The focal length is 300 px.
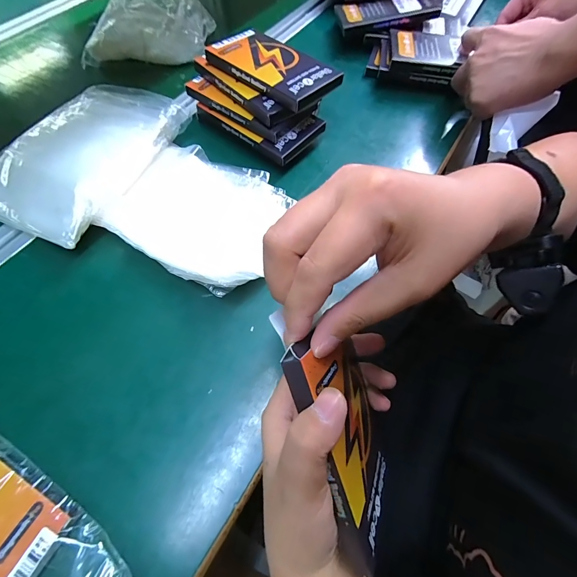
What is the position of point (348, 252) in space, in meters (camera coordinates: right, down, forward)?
(0.025, -0.015, 0.125)

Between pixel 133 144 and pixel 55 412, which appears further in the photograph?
pixel 133 144

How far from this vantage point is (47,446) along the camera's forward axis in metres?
0.21

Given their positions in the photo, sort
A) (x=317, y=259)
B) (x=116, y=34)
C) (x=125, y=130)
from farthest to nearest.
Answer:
(x=116, y=34) → (x=125, y=130) → (x=317, y=259)

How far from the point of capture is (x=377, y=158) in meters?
0.36

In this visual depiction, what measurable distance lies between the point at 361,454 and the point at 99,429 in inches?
7.37

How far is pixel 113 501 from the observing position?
198mm

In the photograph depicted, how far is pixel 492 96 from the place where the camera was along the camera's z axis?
328mm

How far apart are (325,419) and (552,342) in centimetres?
14.1

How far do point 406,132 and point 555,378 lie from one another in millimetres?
330

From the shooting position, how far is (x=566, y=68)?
10.56 inches

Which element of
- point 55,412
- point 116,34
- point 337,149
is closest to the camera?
point 55,412

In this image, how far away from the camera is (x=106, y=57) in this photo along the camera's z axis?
43.4cm

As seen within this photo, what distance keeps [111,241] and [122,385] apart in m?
0.14

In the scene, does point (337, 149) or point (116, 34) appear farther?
point (116, 34)

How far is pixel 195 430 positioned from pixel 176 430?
0.046 feet

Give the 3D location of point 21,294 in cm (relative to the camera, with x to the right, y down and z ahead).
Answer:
(-23.8, 0.6, 27.1)

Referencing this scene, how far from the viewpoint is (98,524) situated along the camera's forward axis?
18.9 cm

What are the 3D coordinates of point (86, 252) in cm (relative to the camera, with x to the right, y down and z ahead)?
(-19.1, -3.4, 28.7)

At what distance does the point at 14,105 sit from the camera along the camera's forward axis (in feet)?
1.39

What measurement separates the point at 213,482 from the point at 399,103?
1.568ft

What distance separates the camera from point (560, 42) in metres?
0.26
